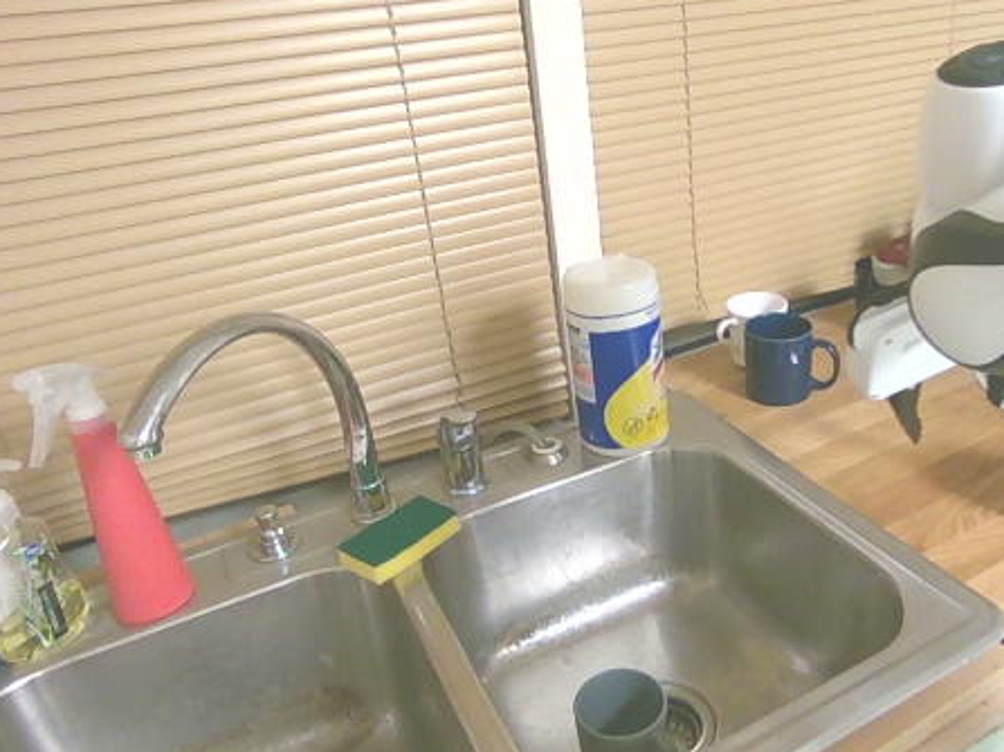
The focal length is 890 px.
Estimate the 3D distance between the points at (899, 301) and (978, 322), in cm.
15.9
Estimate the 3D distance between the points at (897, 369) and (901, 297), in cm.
6.2
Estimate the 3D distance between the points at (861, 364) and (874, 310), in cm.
4.9
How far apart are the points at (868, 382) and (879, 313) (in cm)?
5.9
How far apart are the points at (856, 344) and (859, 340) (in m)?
0.006
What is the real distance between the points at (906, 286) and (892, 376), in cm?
7.5
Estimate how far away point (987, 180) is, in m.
0.57
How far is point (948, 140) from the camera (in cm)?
56.6
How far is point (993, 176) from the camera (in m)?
0.56
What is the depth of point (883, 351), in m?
0.66
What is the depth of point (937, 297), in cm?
52.2
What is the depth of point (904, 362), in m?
0.68
